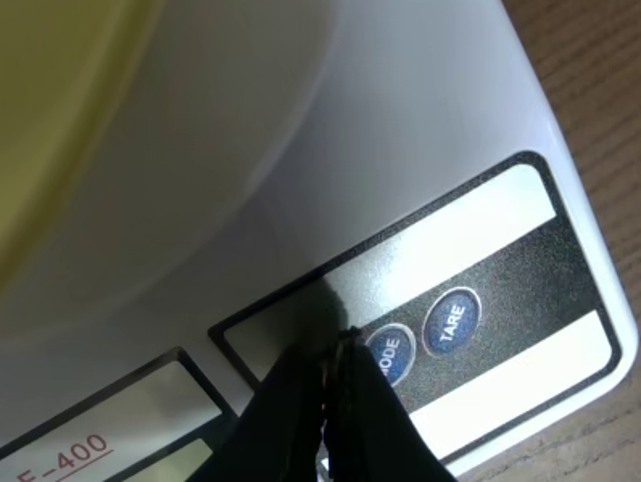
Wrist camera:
**Question:** What would a ruler say the blue button at <451, 319> is, lengthwise in meters? Number only.
**Answer:** 0.015

**Question:** I'd like to know the distance between the blue button at <451, 319> and the white scale at <416, 215>. Use meters. Number only.
**Answer:** 0.023

**Question:** What's the depth of the white scale at <416, 215> in this frame in meters? Number only.
**Answer:** 0.093

